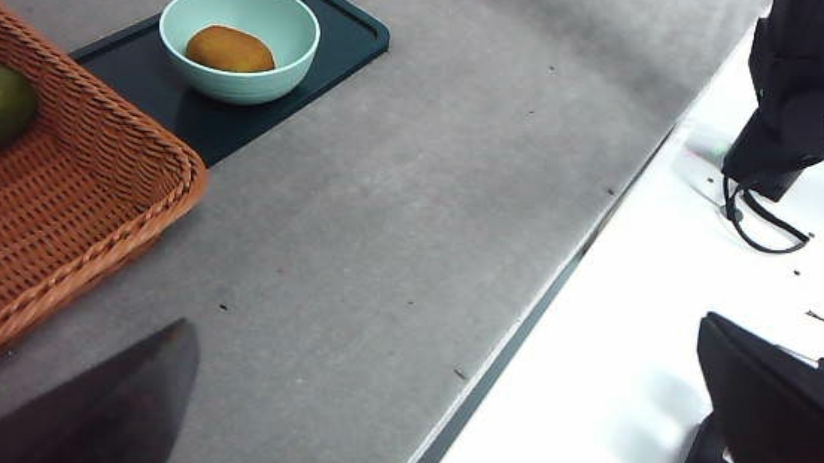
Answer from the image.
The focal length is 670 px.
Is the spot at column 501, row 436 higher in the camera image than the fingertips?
No.
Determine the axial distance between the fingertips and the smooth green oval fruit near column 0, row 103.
It's 329 mm.
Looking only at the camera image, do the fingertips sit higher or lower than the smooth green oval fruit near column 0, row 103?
The fingertips are lower in the camera image.
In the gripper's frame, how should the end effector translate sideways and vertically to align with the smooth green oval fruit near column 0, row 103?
Move the gripper 296 mm to the left and 43 mm down.
